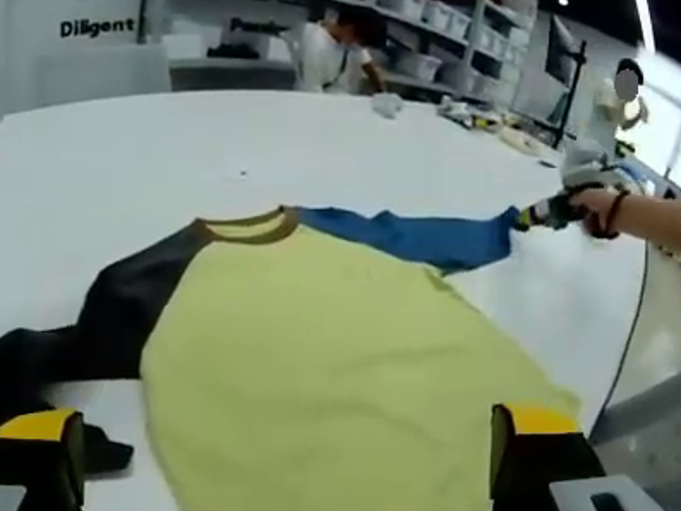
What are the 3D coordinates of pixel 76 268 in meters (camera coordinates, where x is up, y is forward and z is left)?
(-0.015, 0.302, 0.268)

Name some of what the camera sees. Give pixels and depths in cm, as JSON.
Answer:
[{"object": "yellow shirt", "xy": [326, 388], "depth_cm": 27.8}]

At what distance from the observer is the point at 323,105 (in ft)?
3.47

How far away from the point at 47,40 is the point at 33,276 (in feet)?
7.80

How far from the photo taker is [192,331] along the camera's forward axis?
0.29 metres

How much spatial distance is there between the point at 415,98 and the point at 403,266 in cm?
371.3

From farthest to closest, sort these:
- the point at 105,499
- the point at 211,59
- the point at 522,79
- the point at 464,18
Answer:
the point at 522,79
the point at 464,18
the point at 211,59
the point at 105,499

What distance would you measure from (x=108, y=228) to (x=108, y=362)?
19.9 centimetres

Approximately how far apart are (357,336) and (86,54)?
1086 mm

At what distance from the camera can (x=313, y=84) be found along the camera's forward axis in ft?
5.45

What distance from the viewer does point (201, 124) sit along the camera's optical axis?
27.80 inches

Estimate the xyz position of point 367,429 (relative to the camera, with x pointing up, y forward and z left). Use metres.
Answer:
(-0.132, 0.256, -0.025)

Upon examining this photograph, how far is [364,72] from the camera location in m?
1.92

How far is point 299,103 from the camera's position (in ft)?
3.33

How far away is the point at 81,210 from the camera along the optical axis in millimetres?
377

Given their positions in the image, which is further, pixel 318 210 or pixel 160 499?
pixel 318 210

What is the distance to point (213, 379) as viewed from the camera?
25.6cm

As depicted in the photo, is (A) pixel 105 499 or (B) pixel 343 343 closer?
(A) pixel 105 499
